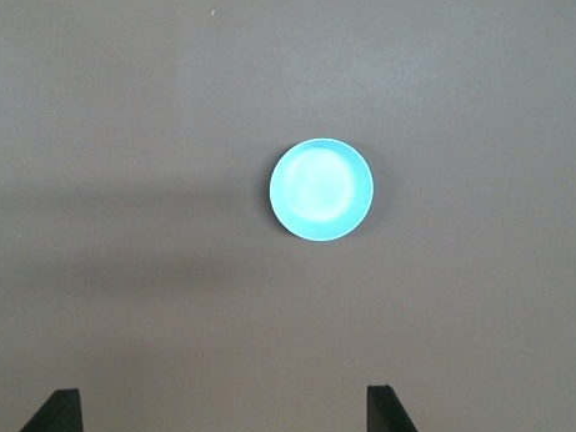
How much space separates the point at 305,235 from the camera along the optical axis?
23.56 inches

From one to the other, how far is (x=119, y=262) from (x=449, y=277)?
0.429 meters

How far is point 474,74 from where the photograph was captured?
59.4 cm

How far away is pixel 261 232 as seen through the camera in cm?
61.9

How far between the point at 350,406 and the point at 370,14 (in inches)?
19.97

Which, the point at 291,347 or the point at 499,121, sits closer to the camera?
the point at 499,121

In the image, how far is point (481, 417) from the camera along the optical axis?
676 mm

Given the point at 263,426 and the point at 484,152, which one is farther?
the point at 263,426

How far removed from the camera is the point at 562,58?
594 mm

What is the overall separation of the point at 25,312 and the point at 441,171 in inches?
22.62

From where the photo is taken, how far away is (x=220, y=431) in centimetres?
66.7

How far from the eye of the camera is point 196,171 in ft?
1.973

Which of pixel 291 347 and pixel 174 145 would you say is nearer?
pixel 174 145

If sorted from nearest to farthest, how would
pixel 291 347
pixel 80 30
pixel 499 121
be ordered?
pixel 80 30 → pixel 499 121 → pixel 291 347

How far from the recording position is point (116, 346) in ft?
2.095

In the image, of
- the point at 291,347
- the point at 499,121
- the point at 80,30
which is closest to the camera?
the point at 80,30

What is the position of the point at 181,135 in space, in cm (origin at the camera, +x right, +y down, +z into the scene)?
(-13.2, -10.0, 59.3)

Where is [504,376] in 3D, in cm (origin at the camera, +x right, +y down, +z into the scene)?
(29.0, 21.7, 66.6)

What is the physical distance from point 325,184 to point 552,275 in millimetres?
320

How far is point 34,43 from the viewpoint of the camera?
1.856 ft

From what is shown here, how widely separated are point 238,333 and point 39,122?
37.1 cm

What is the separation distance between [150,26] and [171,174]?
17.8cm

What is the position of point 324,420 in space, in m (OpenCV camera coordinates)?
(0.049, 0.283, 0.669)
